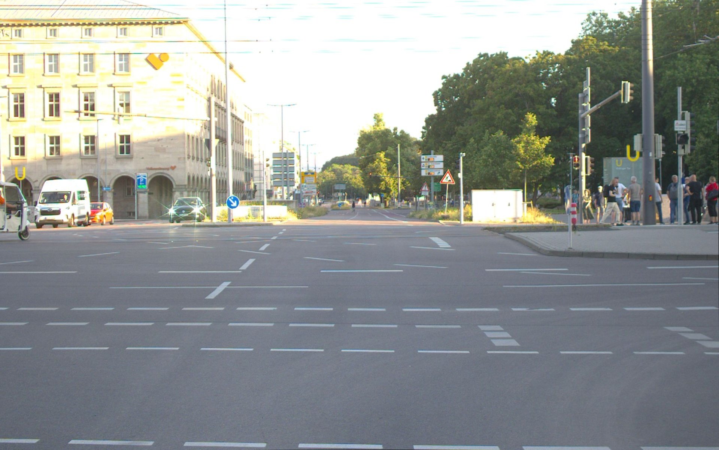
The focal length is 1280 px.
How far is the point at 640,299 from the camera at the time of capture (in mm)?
17659

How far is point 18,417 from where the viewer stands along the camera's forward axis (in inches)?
346

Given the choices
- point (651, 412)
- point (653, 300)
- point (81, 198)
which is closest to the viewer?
point (651, 412)

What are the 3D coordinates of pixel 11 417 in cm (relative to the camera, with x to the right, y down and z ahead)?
(-238, 135, 886)

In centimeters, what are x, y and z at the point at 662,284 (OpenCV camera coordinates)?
(473, 98, 1987)

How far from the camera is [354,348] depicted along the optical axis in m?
12.6

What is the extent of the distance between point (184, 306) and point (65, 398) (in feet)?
23.6

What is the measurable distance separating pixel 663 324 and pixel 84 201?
59.0 meters

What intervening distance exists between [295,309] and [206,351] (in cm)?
419

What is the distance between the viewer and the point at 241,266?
2435 centimetres

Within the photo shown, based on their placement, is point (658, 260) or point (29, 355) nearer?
point (29, 355)

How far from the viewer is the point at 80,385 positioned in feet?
33.5

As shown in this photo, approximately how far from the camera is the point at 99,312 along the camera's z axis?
16.1m

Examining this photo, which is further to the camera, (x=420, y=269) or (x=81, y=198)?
(x=81, y=198)

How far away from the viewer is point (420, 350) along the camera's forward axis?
1257 cm

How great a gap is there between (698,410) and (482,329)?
16.8ft

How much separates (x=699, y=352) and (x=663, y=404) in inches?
115

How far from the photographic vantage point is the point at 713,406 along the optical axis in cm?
959

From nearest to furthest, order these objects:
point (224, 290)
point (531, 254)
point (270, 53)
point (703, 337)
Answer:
point (703, 337)
point (224, 290)
point (531, 254)
point (270, 53)

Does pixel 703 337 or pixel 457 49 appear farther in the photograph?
pixel 457 49

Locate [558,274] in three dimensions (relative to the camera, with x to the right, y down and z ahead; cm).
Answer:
(343, 91, 2187)

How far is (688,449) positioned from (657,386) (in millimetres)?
2563

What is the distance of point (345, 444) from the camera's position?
318 inches
